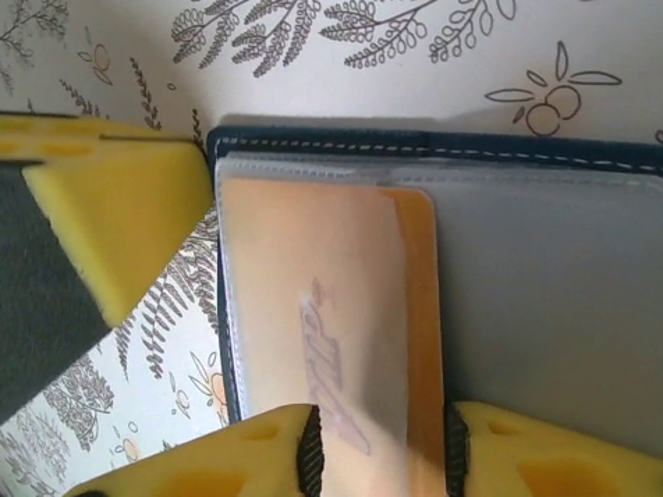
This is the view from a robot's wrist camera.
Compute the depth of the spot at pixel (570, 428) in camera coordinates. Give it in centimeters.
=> 8.4 cm
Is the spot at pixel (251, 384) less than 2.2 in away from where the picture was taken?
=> no
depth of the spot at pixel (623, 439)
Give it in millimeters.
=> 79 mm
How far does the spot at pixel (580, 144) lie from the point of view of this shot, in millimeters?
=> 75 mm
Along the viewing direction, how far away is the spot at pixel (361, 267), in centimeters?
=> 9.3 cm
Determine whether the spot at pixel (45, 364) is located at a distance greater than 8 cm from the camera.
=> yes
